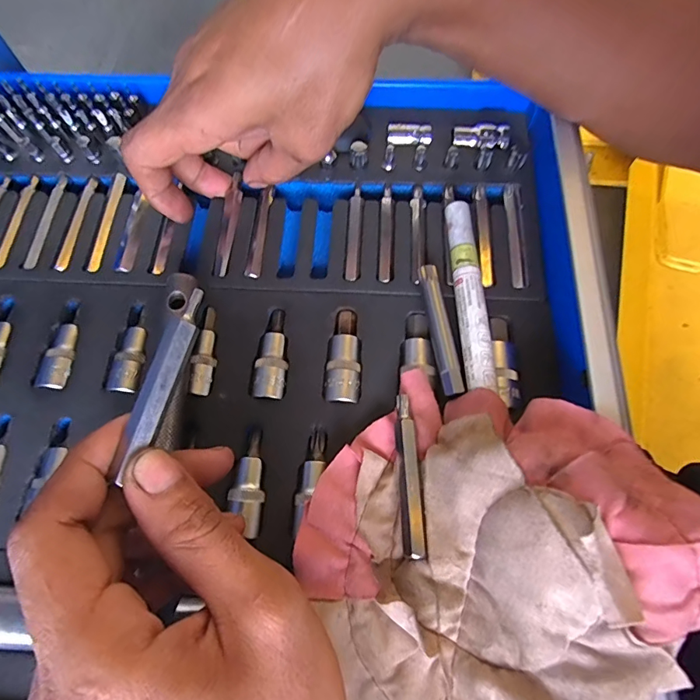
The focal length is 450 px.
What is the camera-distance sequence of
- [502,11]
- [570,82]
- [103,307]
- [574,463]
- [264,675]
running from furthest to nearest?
[103,307] > [570,82] > [502,11] > [574,463] > [264,675]

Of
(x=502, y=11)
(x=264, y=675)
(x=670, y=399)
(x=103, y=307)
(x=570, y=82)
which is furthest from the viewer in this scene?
(x=670, y=399)

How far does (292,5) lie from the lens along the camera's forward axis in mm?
190

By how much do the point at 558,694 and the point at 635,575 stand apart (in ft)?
0.18

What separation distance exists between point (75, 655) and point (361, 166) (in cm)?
27.5

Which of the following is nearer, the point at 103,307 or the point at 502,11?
the point at 502,11

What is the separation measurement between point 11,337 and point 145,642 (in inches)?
8.38

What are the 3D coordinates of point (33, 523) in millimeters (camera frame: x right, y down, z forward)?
(-91, 50, 131)

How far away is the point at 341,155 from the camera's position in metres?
0.30

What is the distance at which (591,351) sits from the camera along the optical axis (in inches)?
8.25

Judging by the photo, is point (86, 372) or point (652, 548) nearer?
point (652, 548)

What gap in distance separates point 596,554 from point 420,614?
0.08m

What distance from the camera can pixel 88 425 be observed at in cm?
23.9

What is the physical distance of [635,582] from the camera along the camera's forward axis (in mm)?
154

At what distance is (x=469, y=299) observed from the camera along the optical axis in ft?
0.79

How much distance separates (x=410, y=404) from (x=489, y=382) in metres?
0.04

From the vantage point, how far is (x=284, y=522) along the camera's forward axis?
0.719 feet

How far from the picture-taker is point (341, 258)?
0.27 meters

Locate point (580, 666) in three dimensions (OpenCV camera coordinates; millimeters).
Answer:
(83, 114, 163)

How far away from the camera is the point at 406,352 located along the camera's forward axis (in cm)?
24.9

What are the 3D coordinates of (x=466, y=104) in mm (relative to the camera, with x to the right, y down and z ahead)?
(80, -168, 310)

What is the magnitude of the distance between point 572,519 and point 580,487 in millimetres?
13
